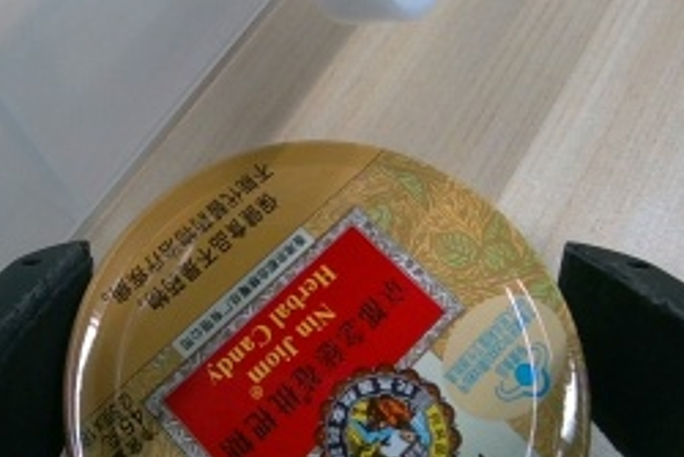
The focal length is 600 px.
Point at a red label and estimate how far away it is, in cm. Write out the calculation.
Location: (354, 313)
Edge pixels: (209, 453), (397, 266)
Size in pixels = sqrt((397 - 209)**2 + (453 - 266)**2) = 265 px
True size ~ 3.6 cm
Depth = focal length * true size / size in pixels = 600 * 3.6 / 265 = 8.2 cm
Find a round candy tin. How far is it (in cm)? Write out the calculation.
Location: (329, 406)
Edge pixels: (69, 354), (578, 354)
Size in pixels = 578 - 69 = 509 px
True size ~ 6.4 cm
Depth = focal length * true size / size in pixels = 600 * 6.4 / 509 = 7.5 cm
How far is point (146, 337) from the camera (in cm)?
8.2
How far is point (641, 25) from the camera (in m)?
0.130
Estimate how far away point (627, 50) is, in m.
0.128
